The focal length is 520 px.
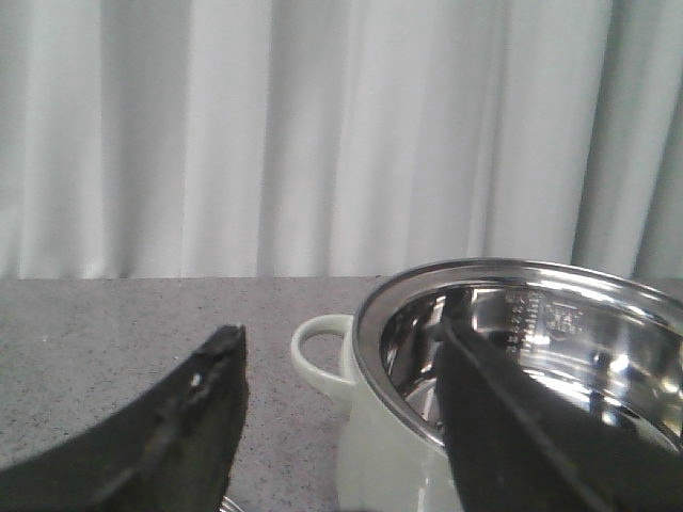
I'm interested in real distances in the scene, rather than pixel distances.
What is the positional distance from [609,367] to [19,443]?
1.471 ft

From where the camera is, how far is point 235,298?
2.077ft

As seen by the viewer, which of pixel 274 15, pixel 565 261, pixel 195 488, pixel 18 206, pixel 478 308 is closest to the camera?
pixel 195 488

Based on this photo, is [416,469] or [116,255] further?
[116,255]

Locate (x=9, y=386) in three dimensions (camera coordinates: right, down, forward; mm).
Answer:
(-293, 134, 467)

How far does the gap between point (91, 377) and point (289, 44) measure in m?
0.400

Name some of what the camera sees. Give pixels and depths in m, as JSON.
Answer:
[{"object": "loop handle", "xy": [321, 357], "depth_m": 0.524}]

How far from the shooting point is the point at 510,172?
0.652m

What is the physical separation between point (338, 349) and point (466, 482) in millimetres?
448

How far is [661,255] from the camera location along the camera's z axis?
2.324 feet

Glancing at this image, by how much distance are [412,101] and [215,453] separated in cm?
58.1

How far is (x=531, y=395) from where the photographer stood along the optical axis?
0.081 meters

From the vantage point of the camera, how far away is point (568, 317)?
409 mm

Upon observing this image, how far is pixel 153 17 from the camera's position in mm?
576

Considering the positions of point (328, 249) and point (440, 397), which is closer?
point (440, 397)

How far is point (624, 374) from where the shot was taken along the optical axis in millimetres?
385

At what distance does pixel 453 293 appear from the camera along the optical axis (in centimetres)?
40.4

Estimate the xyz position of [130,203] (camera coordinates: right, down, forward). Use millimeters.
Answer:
(-259, -39, 648)
